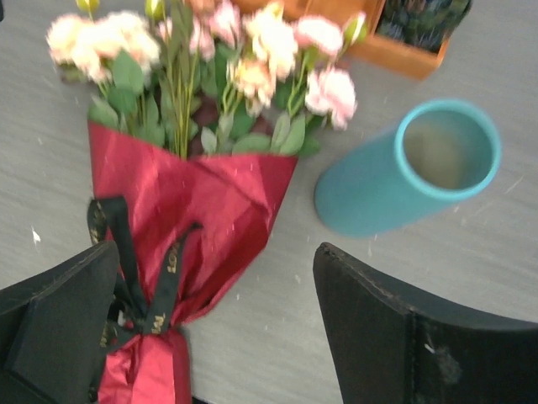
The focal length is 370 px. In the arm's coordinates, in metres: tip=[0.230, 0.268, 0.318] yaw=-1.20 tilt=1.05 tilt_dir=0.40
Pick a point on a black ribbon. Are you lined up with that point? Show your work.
Black ribbon: at (146, 317)
Spot straight below the gripper: (228, 262)
Gap right in the picture ≈ -0.087 m
Gap up in the picture ≈ -0.057 m
Picture right, in the arm's axes = (cos(yaw), sin(yaw)) = (cos(-1.20), sin(-1.20)) = (0.362, -0.932)
Picture up, in the arm's axes = (-sin(yaw), cos(yaw)) = (0.932, 0.362)
Move = gap right × picture right + gap up × picture up = -0.087 × (0.362, -0.932) + (-0.057) × (0.932, 0.362) = (-0.085, 0.060) m
Goal = tip + move = (0.230, 0.268) + (-0.085, 0.060) = (0.145, 0.328) m
Distance to move = √((-0.085)² + 0.060²) = 0.104 m
Lined up (within 0.02 m)? 0.104 ≥ 0.02, so no
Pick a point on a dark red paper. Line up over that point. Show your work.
Dark red paper: at (220, 193)
Spot straight below the gripper: (228, 262)
Gap right in the picture ≈ -0.008 m
Gap up in the picture ≈ 0.076 m
Picture right, in the arm's axes = (cos(yaw), sin(yaw)) = (cos(-1.20), sin(-1.20)) = (0.362, -0.932)
Picture up, in the arm's axes = (-sin(yaw), cos(yaw)) = (0.932, 0.362)
Move = gap right × picture right + gap up × picture up = -0.008 × (0.362, -0.932) + 0.076 × (0.932, 0.362) = (0.068, 0.035) m
Goal = tip + move = (0.230, 0.268) + (0.068, 0.035) = (0.298, 0.303) m
Distance to move = √(0.068² + 0.035²) = 0.076 m
Already lined up (within 0.02 m)? 0.076 ≥ 0.02, so no
